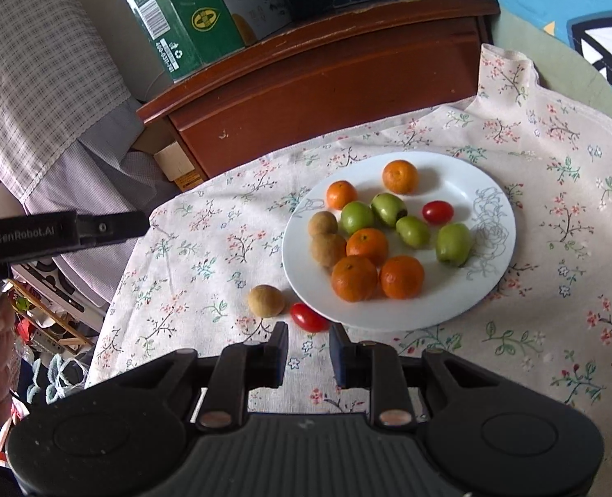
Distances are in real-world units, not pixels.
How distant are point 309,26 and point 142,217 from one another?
267 mm

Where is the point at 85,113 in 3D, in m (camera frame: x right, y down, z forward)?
(-0.435, -0.271, 0.443)

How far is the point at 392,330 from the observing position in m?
0.188

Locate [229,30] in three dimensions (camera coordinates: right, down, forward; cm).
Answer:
(-8.7, -24.9, 27.5)

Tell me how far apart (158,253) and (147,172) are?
26.3 cm

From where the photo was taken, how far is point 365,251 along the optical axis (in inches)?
8.85

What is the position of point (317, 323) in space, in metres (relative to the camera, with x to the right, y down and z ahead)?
(0.008, 0.055, 0.218)

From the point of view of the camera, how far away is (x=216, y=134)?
39.1cm

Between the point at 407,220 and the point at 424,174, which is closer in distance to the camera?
the point at 407,220

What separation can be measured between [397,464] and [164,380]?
59 millimetres

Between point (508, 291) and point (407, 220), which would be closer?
point (508, 291)

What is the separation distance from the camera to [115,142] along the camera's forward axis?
1.645 ft

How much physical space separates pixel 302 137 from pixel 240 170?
10.2 centimetres

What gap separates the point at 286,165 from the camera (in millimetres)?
384

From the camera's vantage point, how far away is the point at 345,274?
20.6cm

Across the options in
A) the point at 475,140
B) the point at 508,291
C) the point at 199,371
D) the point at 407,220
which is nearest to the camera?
the point at 199,371

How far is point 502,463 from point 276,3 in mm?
612

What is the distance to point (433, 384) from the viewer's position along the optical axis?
0.072 meters

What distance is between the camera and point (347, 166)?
323 mm

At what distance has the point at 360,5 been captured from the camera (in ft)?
1.360

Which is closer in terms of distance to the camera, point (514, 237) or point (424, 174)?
point (514, 237)

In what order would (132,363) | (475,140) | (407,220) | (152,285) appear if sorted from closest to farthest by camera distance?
(407,220) < (132,363) < (475,140) < (152,285)

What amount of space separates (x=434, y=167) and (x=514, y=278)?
143 mm
